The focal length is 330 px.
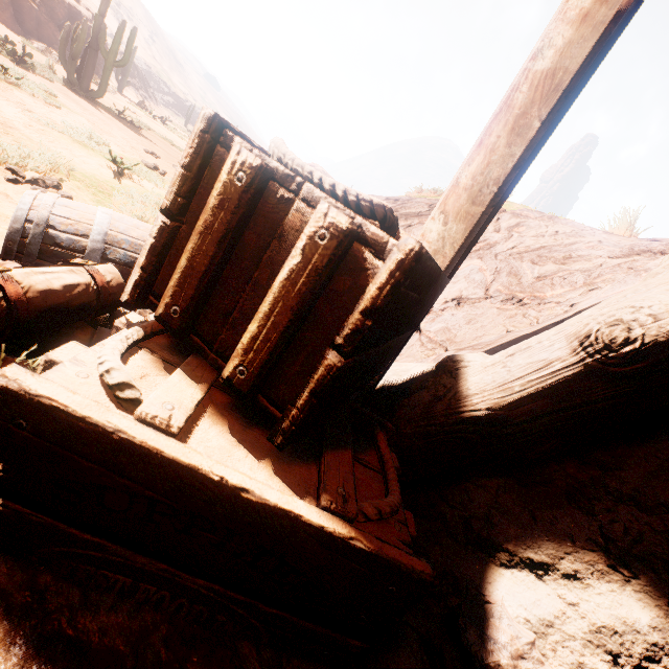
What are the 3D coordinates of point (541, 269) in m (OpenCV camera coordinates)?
(2.09, -0.66, 3.37)

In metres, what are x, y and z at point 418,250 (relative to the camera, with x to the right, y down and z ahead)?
(0.17, -0.17, 0.67)

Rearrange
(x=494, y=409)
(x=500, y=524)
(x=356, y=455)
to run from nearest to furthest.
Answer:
(x=356, y=455)
(x=494, y=409)
(x=500, y=524)

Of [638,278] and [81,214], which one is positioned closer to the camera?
[638,278]

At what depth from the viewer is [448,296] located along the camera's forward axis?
3.29 m

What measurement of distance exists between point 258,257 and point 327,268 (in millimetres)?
224

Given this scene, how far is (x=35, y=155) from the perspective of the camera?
398cm

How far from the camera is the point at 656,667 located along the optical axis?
1.03 m

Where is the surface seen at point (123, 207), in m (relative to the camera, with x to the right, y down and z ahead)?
(-2.72, -1.64, 4.31)

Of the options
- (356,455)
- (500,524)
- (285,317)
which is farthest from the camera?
(500,524)

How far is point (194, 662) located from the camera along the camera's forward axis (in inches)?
31.9

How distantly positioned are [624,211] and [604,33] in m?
3.60

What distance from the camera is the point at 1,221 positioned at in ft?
8.45

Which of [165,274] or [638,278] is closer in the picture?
[165,274]

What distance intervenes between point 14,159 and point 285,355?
192 inches

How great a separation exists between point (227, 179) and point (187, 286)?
0.96 ft

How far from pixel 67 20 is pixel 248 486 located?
29.9 m

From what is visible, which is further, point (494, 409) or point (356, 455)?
point (494, 409)

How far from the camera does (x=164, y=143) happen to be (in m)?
14.6

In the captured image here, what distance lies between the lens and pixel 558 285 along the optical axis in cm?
316

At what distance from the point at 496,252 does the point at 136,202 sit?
15.3 ft

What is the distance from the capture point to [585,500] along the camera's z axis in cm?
129

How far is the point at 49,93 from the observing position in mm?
8852
